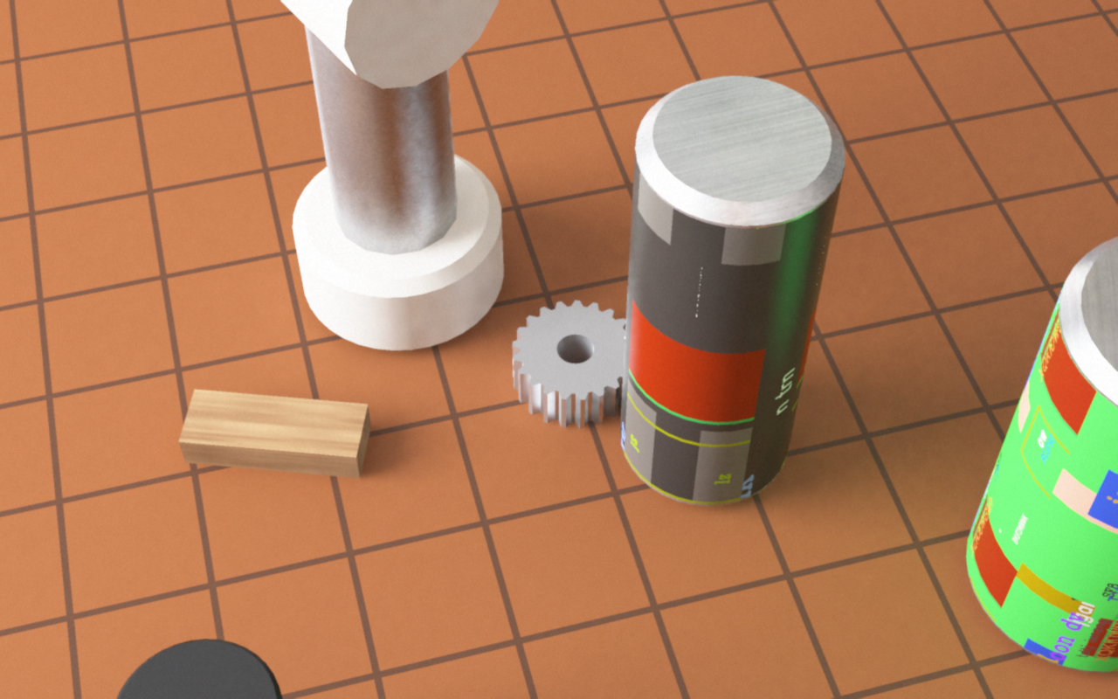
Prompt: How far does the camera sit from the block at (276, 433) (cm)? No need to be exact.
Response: 50 cm.

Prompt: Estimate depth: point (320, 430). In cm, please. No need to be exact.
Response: 50 cm.

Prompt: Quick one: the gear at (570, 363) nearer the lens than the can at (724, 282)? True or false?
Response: False.

